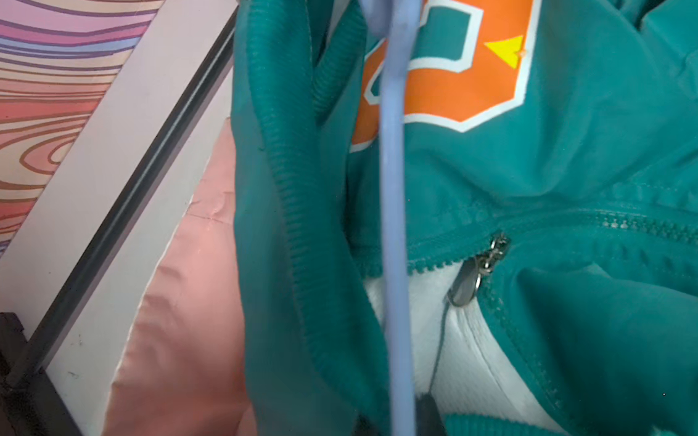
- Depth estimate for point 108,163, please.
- Roughly 50 centimeters.
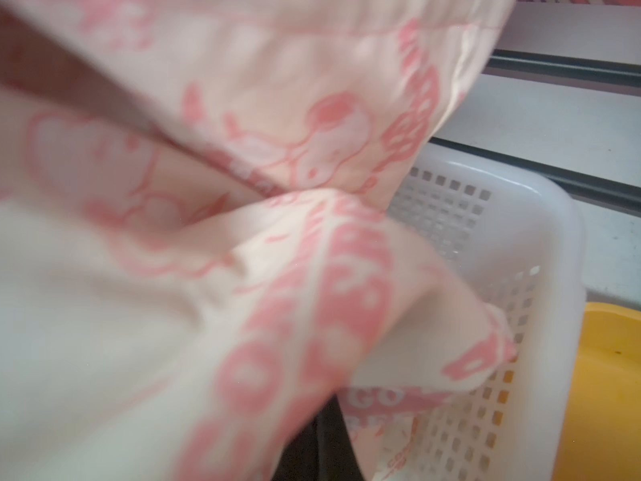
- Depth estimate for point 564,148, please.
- Roughly 31 centimeters.
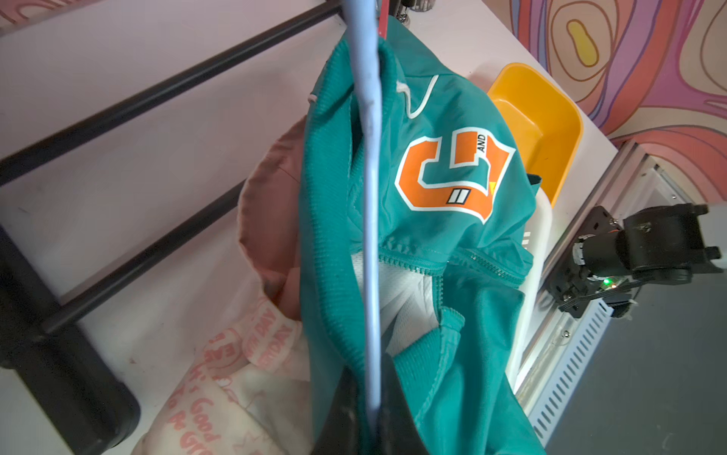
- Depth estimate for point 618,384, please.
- Roughly 39 centimeters.
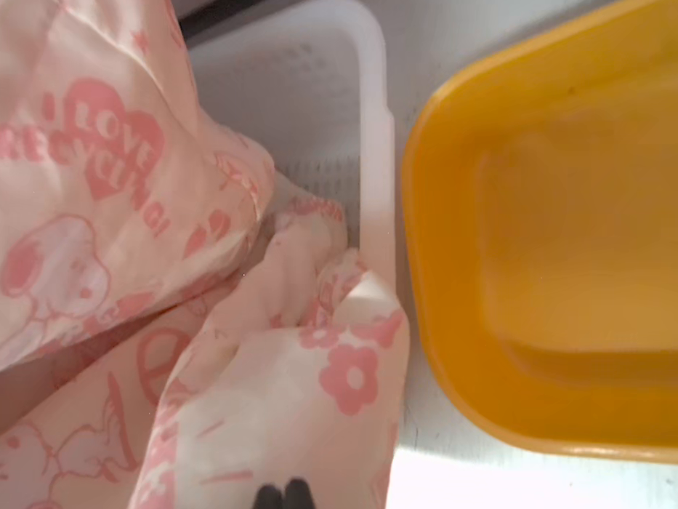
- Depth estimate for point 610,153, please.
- Roughly 26 centimeters.
